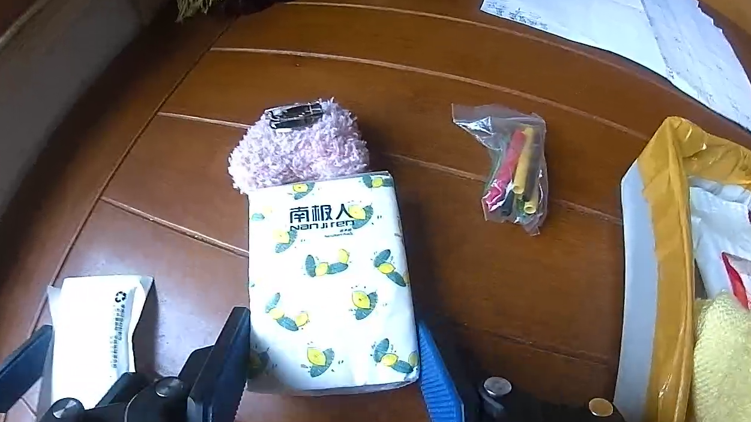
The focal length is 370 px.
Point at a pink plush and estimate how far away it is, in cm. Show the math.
Location: (328, 150)
Edges: (230, 156), (359, 133)
Size in pixels = √((359 − 230)² + (156 − 133)²) = 131 px
Physical size ≈ 5.4 cm
Depth = focal length × physical size / size in pixels = 370 × 5.4 / 131 = 15.3 cm
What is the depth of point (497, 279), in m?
0.131
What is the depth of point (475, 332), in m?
0.124
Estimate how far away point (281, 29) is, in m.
0.231
